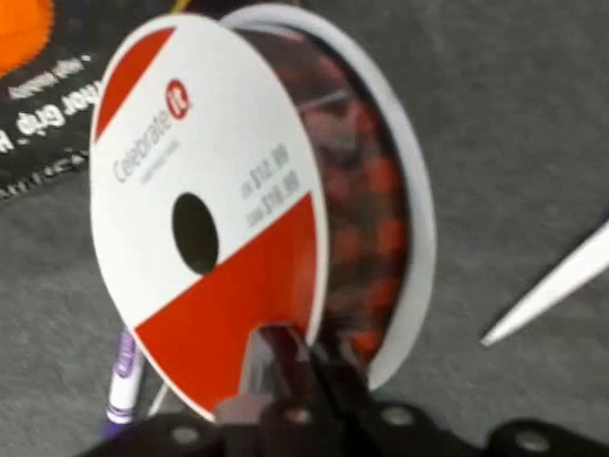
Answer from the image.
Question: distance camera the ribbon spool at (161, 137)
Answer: Somewhere near 0.197 m.

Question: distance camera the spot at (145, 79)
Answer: Somewhere near 0.197 m.

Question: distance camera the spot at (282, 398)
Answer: Somewhere near 0.136 m.

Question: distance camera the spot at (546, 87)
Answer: Somewhere near 0.355 m.

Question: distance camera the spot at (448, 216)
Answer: Somewhere near 0.382 m.

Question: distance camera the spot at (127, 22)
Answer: Somewhere near 0.290 m.

